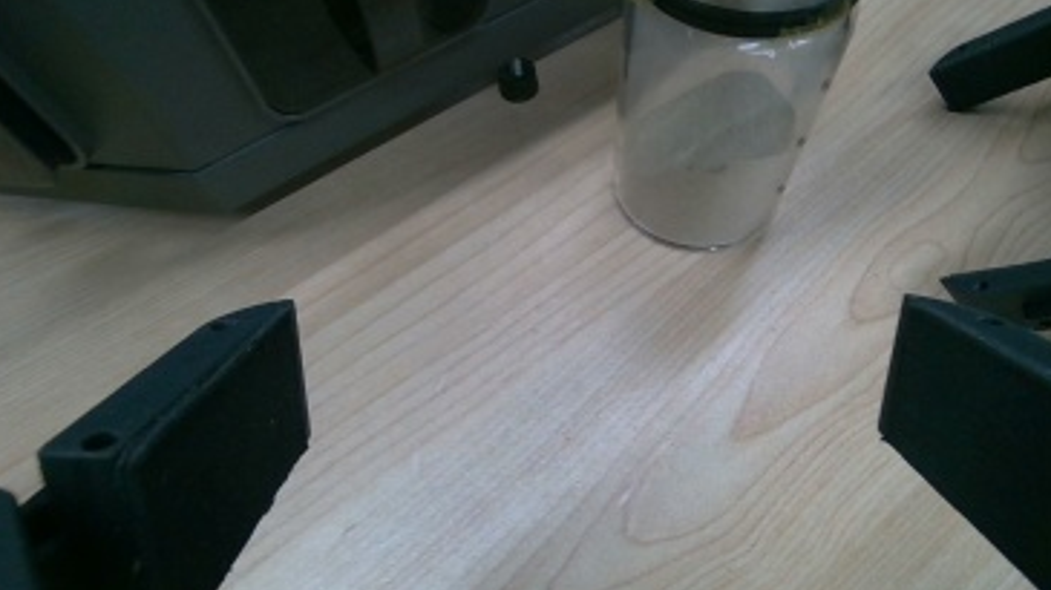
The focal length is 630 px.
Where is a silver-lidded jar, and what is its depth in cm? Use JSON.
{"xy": [741, 4], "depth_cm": 13.1}
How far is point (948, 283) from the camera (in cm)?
17.9
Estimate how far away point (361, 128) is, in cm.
21.9
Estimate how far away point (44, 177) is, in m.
0.184
